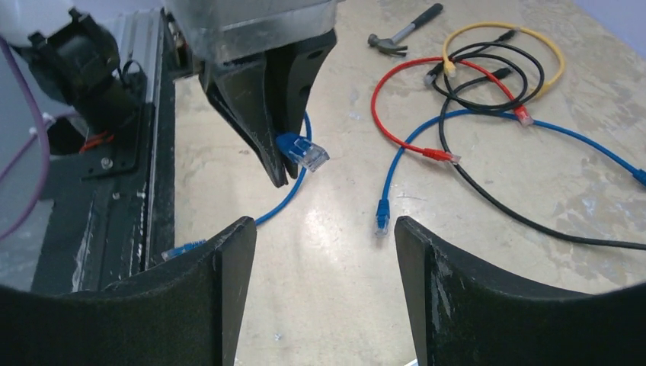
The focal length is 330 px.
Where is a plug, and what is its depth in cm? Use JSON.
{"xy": [297, 148], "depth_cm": 17.3}
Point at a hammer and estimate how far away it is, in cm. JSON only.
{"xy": [386, 46], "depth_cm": 51.7}
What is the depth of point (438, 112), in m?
0.454
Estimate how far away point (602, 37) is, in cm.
52.6
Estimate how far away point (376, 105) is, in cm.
46.7
